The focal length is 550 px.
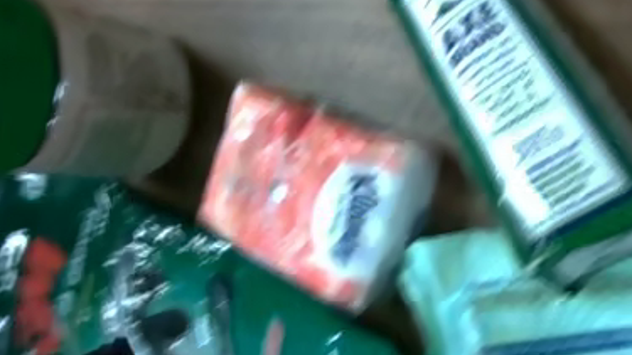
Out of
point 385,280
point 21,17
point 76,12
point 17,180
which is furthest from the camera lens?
point 17,180

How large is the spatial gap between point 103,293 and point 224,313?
7.5cm

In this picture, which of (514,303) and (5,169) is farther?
(5,169)

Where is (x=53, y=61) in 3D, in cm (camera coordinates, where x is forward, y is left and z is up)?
(19.6, 8.6, 3.9)

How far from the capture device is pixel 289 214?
177mm

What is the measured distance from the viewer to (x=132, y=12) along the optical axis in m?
0.277

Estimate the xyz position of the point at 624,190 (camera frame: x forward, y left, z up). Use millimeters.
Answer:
(103, -62, -3)

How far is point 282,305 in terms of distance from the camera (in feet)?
0.598

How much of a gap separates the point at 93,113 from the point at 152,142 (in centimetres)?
3.0

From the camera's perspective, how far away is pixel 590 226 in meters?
0.106

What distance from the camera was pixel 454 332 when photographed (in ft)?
0.469

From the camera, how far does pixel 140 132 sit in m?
0.226

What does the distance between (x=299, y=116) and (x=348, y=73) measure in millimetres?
33

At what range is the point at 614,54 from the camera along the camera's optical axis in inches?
5.66

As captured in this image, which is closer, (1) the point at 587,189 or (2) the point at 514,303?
(1) the point at 587,189

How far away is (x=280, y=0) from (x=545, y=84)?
0.428 ft

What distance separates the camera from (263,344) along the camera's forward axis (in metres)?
0.187
